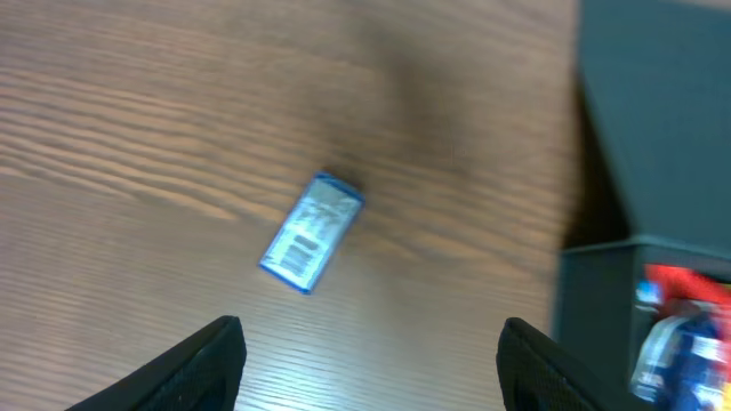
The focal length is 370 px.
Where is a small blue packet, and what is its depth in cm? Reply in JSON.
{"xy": [311, 232], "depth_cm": 24.9}
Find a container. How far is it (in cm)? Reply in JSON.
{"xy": [668, 127], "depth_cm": 26.4}
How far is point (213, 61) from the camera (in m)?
0.29
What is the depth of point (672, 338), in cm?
20.8
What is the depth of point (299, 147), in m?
0.28
